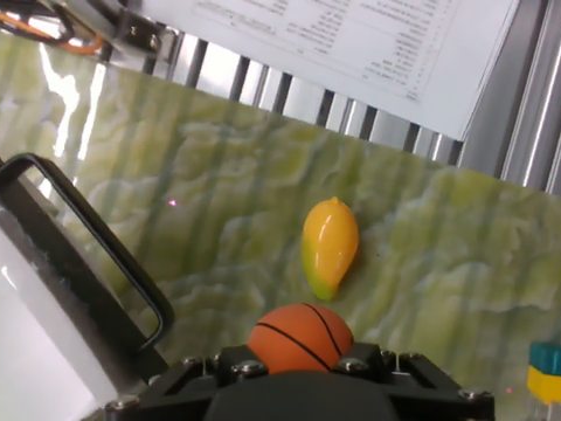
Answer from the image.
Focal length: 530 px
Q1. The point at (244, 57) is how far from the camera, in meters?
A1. 0.465 m or so.

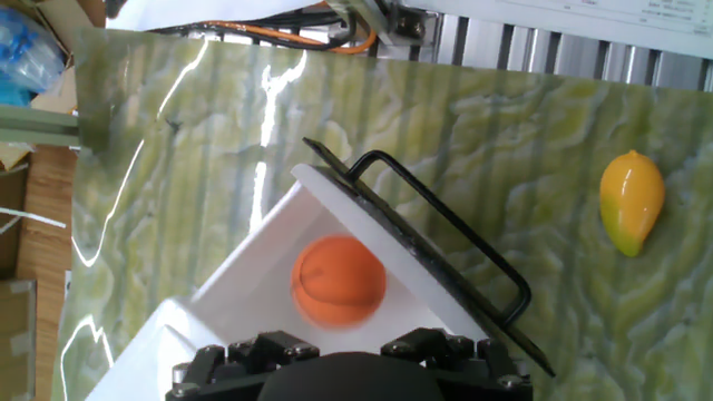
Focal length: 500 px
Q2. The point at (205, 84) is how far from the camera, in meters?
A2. 0.514 m or so.

